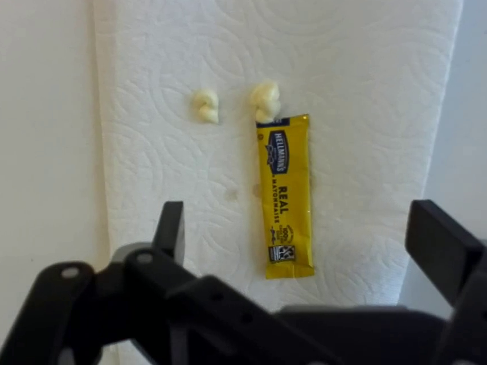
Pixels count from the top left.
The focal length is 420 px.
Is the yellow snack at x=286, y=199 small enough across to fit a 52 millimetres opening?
Yes

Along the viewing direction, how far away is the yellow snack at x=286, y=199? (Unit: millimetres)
Roughly 241 millimetres from the viewpoint.

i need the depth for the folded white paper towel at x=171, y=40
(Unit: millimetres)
Depth: 218 millimetres.

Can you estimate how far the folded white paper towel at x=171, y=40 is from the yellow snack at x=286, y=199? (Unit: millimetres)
About 109 millimetres, straight-line.

